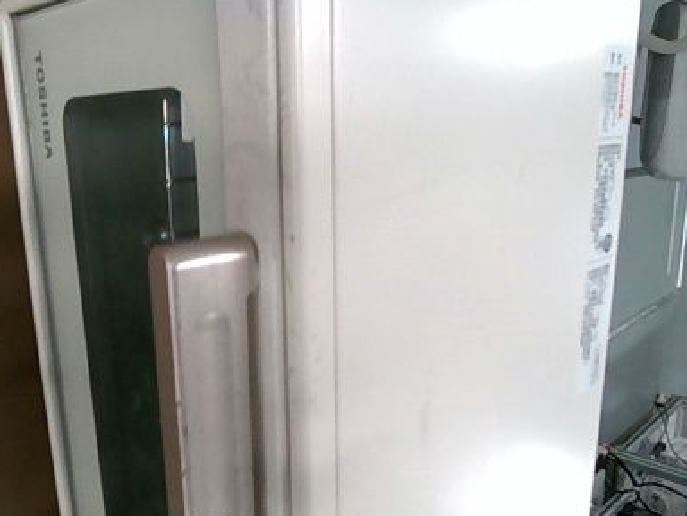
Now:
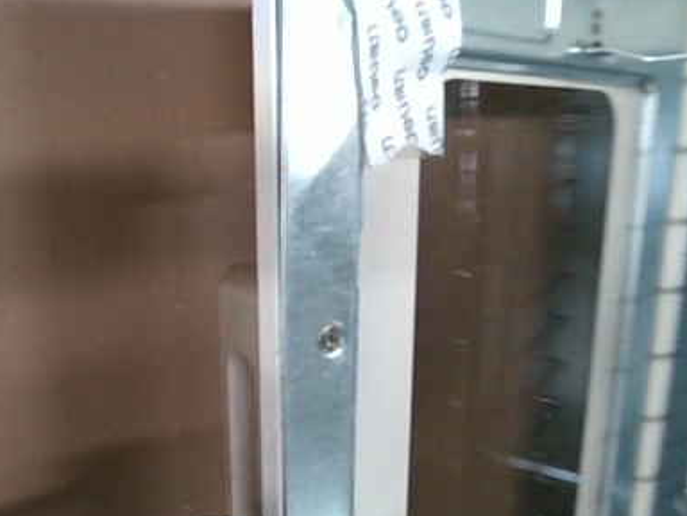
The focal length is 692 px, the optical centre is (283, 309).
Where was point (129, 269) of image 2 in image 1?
out of view
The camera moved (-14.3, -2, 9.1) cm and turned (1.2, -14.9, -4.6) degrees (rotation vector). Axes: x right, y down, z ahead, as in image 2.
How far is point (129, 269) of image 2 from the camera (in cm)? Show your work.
Same point in image 1: out of view, so can't triangulate
Depth by eye ≈ 18.5 cm
